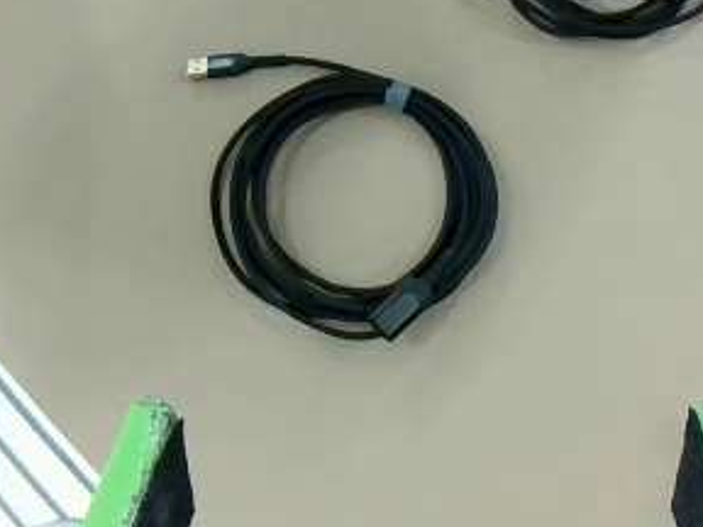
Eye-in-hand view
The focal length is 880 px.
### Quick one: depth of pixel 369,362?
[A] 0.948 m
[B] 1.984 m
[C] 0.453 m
C

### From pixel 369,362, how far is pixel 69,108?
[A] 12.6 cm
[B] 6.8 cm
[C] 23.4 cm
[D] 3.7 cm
C

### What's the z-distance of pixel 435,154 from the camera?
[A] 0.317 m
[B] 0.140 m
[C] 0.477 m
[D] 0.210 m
C

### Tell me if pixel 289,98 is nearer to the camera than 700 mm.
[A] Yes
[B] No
A

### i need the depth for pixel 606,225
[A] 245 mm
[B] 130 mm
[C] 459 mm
C

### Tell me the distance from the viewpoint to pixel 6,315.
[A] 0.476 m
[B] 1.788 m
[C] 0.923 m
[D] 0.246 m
A

